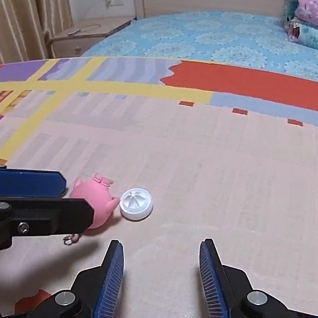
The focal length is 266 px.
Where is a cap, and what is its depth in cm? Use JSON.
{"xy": [136, 204], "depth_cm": 16.1}
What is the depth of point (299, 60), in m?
0.914
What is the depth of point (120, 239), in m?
0.156
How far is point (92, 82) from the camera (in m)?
0.287
